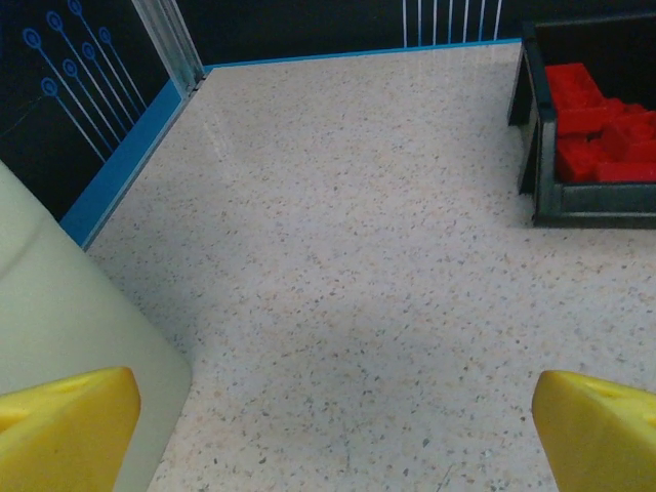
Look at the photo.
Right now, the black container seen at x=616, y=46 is 38.2 centimeters from the gripper tips.
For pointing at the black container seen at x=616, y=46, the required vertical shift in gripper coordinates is up.
